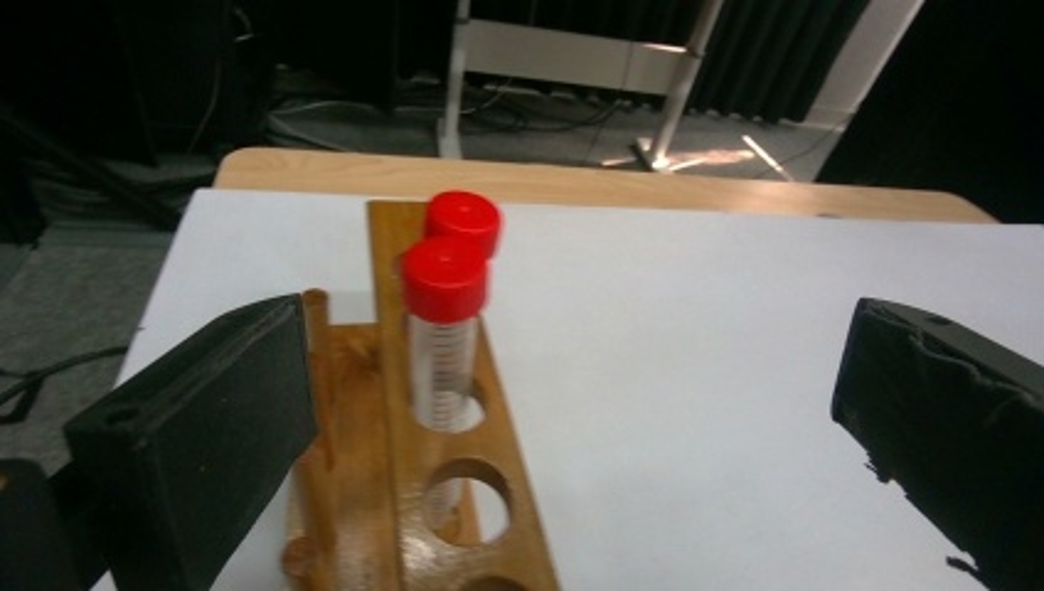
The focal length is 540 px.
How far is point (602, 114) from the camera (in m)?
2.17
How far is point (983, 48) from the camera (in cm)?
115.9
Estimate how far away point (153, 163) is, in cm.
121.4
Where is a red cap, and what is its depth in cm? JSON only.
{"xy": [444, 262], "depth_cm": 12.4}
